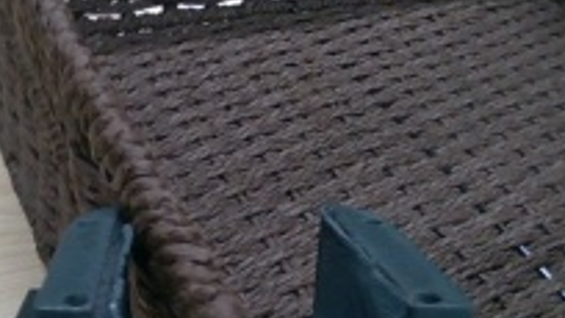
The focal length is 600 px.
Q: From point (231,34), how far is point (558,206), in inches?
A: Approximately 6.7 in.
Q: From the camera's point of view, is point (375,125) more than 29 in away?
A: no
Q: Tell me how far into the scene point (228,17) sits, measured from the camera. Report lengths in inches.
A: Point (228,17) sits about 12.6 in away.
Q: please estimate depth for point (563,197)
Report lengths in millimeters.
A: Somewhere near 297 mm.
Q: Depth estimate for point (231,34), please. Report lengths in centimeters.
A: Estimated at 31.6 cm.
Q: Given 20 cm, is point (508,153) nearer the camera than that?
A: no
